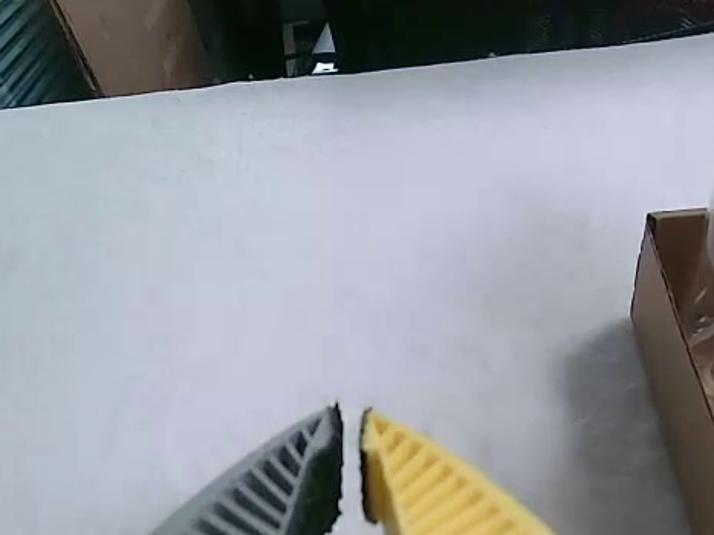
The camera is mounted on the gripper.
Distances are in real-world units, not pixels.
Distance from the spot at pixel x=457, y=376 to the spot at pixel x=269, y=142?
=> 20.8 centimetres
In terms of depth, which comes first from the camera: the spot at pixel x=438, y=233 or the spot at pixel x=269, y=142?
=> the spot at pixel x=438, y=233
distance camera the spot at pixel x=75, y=460
=> 26.6 centimetres
which one is more distant the spot at pixel x=520, y=382 or the spot at pixel x=129, y=311
=> the spot at pixel x=129, y=311
In this picture, how far from the camera is the spot at pixel x=457, y=376?
=> 26.6 centimetres
Quick one: depth of the spot at pixel x=63, y=159?
=> 43.2 centimetres
